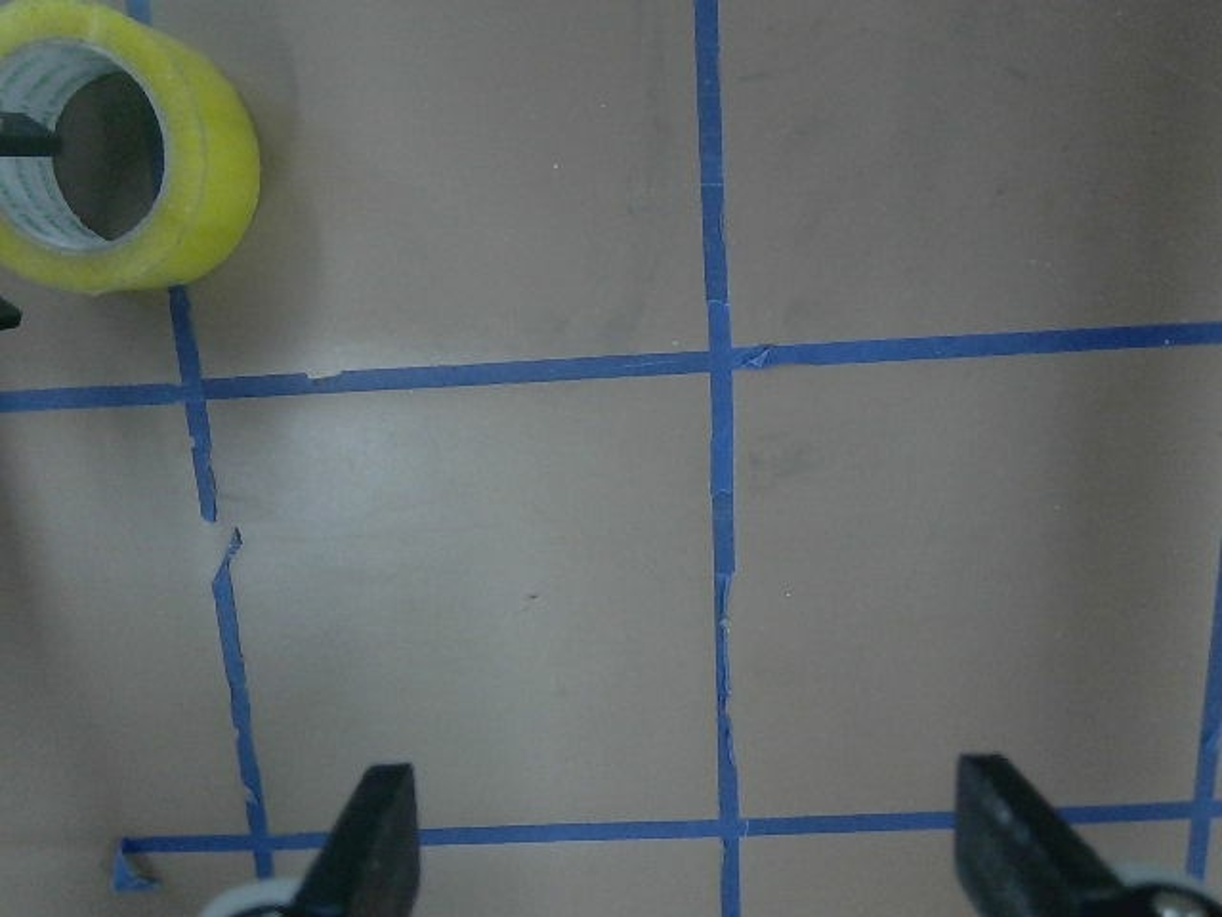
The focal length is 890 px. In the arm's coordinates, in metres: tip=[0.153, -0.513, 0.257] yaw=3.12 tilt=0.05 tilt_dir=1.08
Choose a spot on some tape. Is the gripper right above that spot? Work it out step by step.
Tape: pixel (58, 42)
Where the gripper would land: (656, 503)
Error right in the picture ≈ -0.229 m
Error up in the picture ≈ 0.197 m
Picture right, in the arm's axes = (cos(yaw), sin(yaw)) = (cos(3.12), sin(3.12)) = (-1.000, 0.022)
Picture up, in the arm's axes = (-sin(yaw), cos(yaw)) = (-0.022, -1.000)
Move = error right * picture right + error up * picture up = -0.229 * (-1.000, 0.022) + 0.197 * (-0.022, -1.000) = (0.225, -0.202) m
New position = tip + move = (0.153, -0.513) + (0.225, -0.202) = (0.378, -0.715) m
Distance to move = sqrt(0.225^2 + (-0.202)^2) = 0.302 m
Lined up (within 0.02 m)? 0.302 >= 0.02, so no
